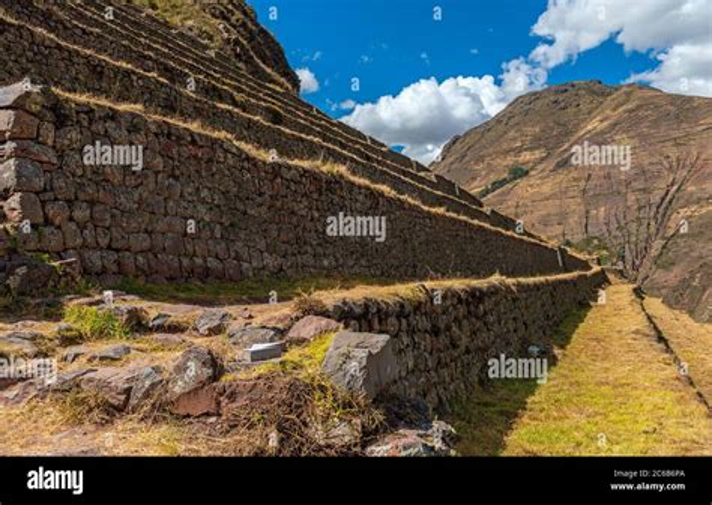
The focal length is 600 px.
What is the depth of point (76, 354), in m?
5.332
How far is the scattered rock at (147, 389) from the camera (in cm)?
451.2
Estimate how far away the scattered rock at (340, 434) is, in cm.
417.6
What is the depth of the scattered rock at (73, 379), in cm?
472.3
